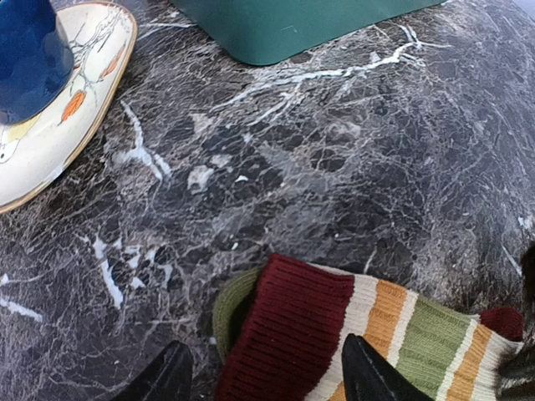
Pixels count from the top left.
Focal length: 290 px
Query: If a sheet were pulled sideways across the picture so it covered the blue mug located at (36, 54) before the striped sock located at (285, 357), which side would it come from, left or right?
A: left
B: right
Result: A
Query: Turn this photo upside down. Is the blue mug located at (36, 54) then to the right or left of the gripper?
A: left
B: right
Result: B
